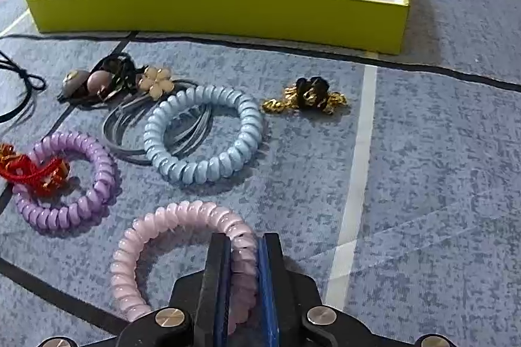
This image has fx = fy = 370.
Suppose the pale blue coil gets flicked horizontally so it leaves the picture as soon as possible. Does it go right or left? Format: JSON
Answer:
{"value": "left"}
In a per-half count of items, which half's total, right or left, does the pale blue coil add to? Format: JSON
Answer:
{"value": "left"}
